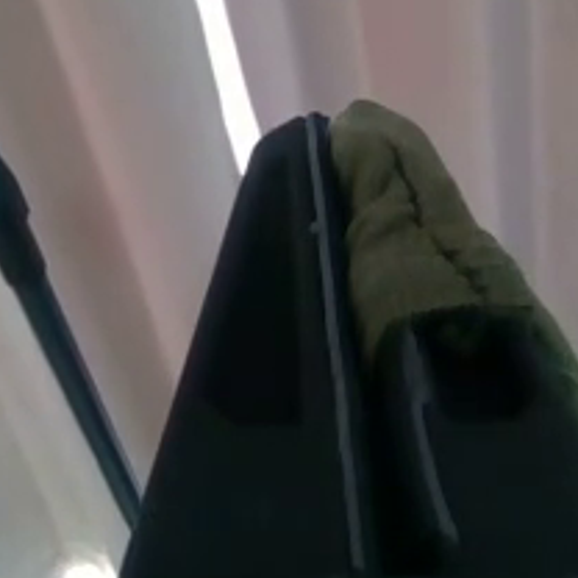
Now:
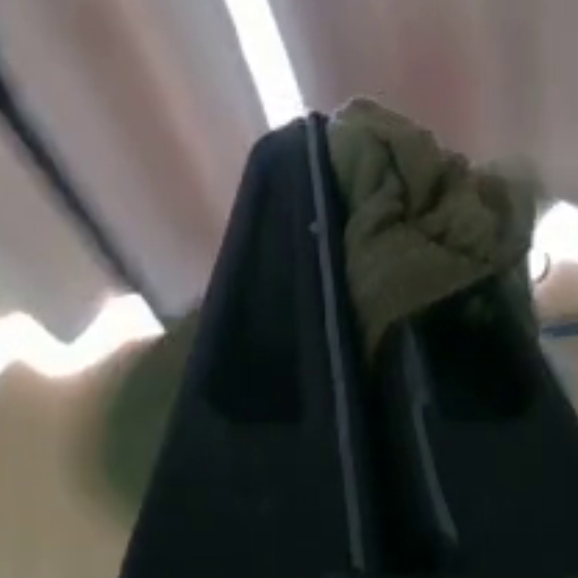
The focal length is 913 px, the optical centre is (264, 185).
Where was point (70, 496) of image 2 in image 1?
out of view
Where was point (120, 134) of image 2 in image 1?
[105, 355]
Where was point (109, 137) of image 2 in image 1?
[93, 358]
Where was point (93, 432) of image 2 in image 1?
out of view
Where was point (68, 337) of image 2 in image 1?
out of view
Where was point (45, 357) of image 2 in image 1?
out of view
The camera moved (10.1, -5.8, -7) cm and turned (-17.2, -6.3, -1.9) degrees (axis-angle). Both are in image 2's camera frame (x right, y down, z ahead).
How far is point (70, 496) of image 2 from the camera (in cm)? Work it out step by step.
Match in image 1: out of view, so can't triangulate
Estimated depth ≈ 127.1 cm
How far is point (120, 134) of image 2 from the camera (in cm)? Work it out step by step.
Match in image 1: (105, 355)
Lens distortion: small
Corrected for the turn = (105, 355) rotated by (17.2, 6.3, 1.9) degrees = (208, 74)
Disparity in x = 208 − 120 = 88 px
Pixels from centre = 208 − 264 = -56 px
Depth = (focal length × move right − pixels from centre × move ahead) ÷ disparity = (913 × 10.1 − (-56) × (-7)) ÷ 88 = (9221.3 − 392) ÷ 88 = 8829.3 ÷ 88 = 100.3 cm
